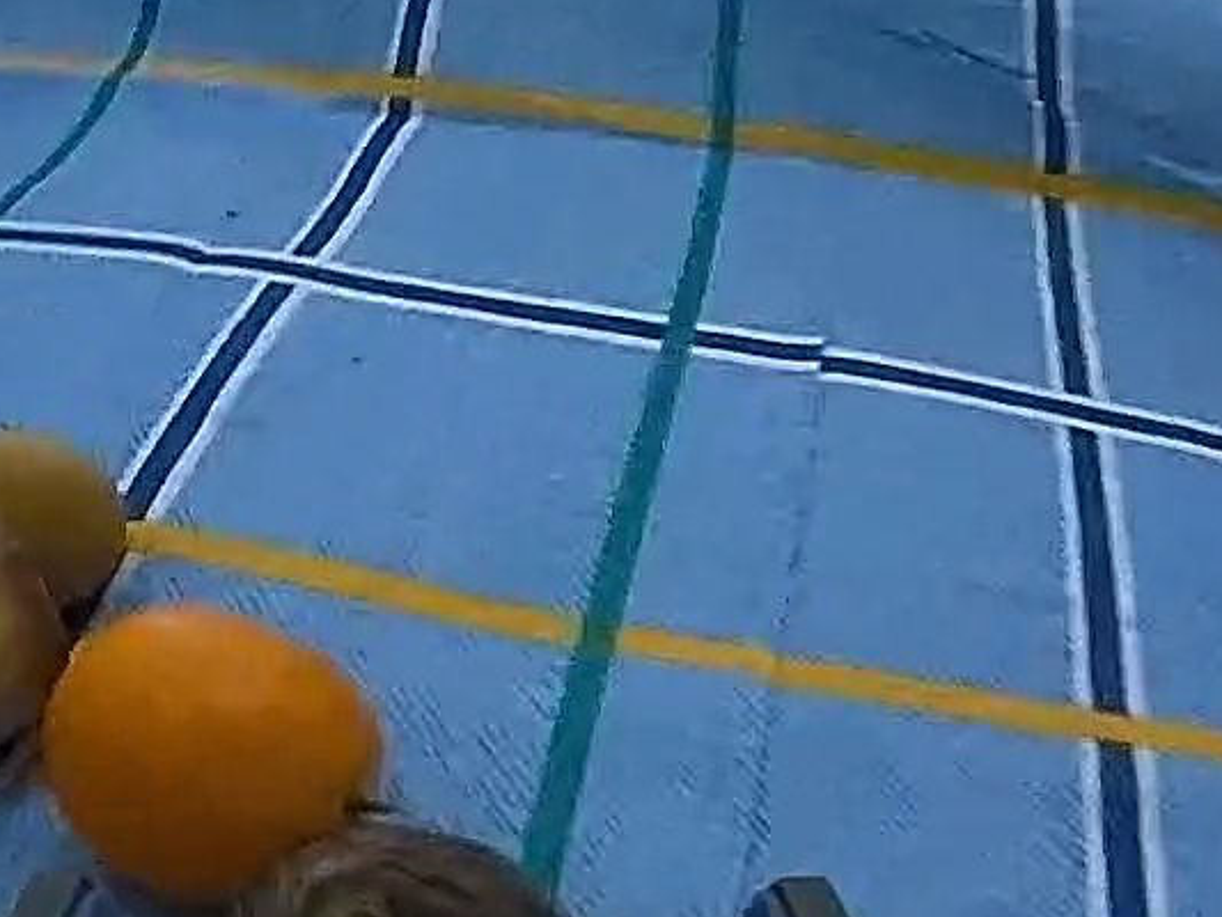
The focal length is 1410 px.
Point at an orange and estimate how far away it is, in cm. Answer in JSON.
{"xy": [205, 748], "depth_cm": 15.4}
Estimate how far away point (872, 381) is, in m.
0.24
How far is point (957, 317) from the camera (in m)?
0.26
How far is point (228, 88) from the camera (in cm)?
33.9
